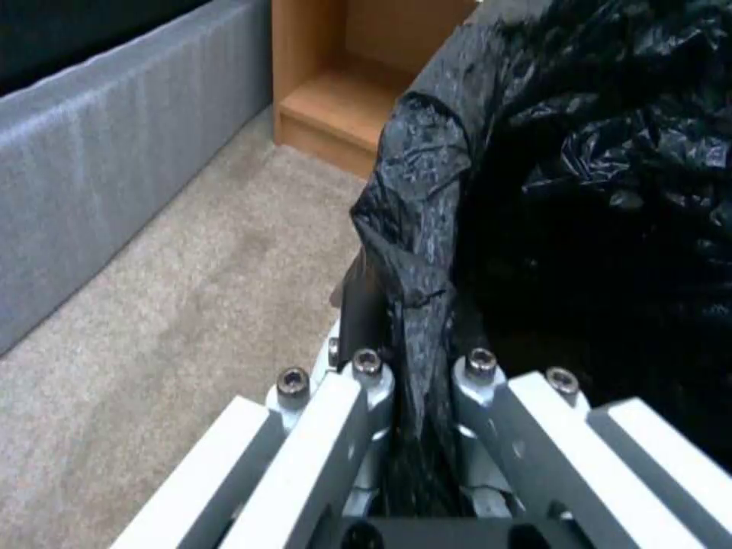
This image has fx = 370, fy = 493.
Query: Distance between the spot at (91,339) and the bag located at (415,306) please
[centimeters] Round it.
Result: approx. 49 cm
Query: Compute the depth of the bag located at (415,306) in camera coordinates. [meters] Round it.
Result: approx. 0.10 m
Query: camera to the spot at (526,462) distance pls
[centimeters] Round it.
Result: approx. 8 cm
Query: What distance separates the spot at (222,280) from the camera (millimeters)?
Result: approx. 529 mm
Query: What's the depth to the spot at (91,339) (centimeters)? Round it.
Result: approx. 45 cm
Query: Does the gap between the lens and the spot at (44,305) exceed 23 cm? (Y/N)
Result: Y
